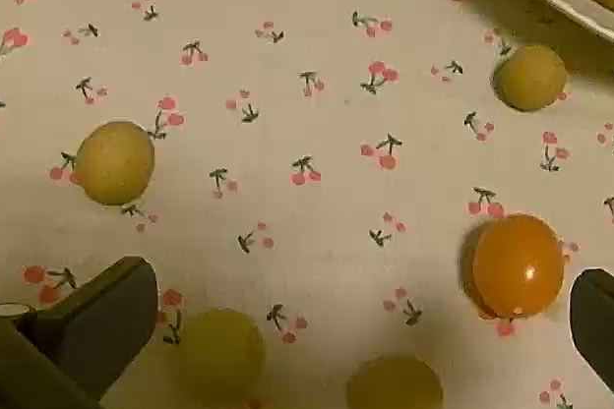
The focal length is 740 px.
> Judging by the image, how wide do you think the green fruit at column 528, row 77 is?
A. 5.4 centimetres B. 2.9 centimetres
B
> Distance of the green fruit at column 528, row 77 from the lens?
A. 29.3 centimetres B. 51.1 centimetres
A
